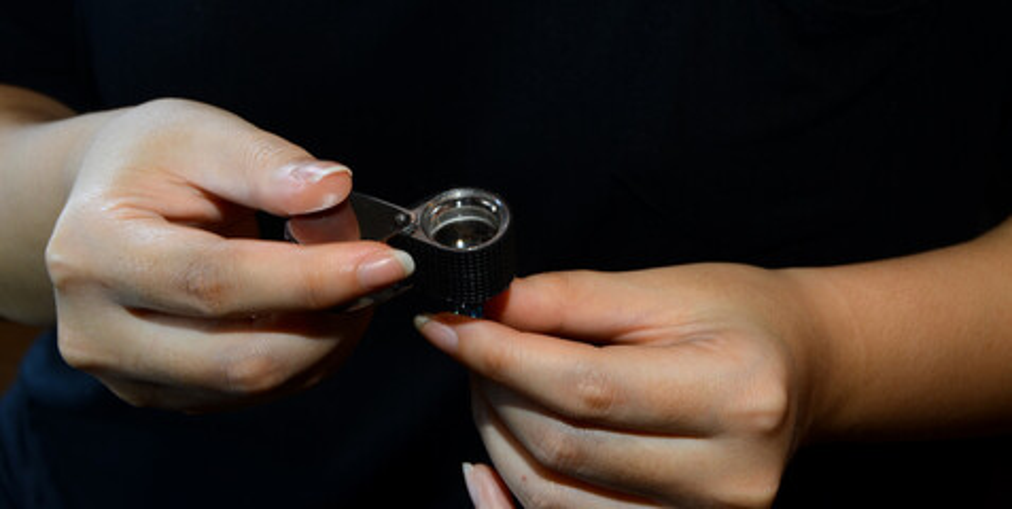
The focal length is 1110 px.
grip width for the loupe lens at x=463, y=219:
1 inch
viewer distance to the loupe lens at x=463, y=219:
12 inches
